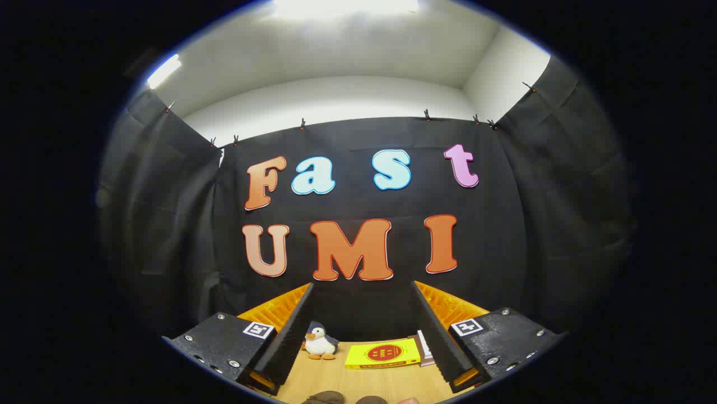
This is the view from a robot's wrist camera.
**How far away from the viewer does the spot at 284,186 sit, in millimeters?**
936

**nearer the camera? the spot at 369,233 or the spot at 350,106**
spot at 369,233

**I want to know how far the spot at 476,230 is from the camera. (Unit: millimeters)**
785

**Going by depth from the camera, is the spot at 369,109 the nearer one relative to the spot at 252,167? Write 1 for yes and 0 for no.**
0

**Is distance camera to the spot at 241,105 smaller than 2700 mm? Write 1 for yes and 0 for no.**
1

